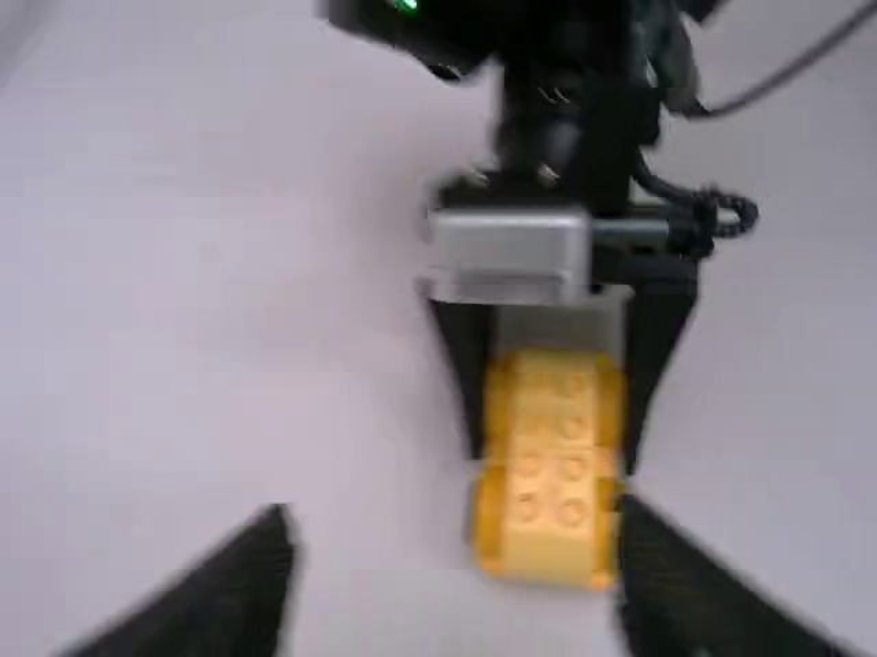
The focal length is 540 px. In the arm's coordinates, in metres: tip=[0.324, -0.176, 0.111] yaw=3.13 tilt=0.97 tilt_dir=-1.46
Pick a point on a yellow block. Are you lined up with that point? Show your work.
Yellow block: at (546, 523)
Where the gripper would land if lowered straight down: (508, 580)
Offset right in the picture: about 0.017 m
Offset up in the picture: about 0.018 m
Picture right, in the arm's axes = (cos(yaw), sin(yaw)) = (cos(3.13), sin(3.13)) = (-1.000, 0.012)
Picture up, in the arm's axes = (-sin(yaw), cos(yaw)) = (-0.012, -1.000)
Move = offset right * picture right + offset up * picture up = 0.017 * (-1.000, 0.012) + 0.018 * (-0.012, -1.000) = (-0.017, -0.018) m
New position = tip + move = (0.324, -0.176) + (-0.017, -0.018) = (0.307, -0.194) m
Length of the move = sqrt((-0.017)^2 + (-0.018)^2) = 0.025 m
Lined up (within 0.02 m)? 0.025 >= 0.02, so no
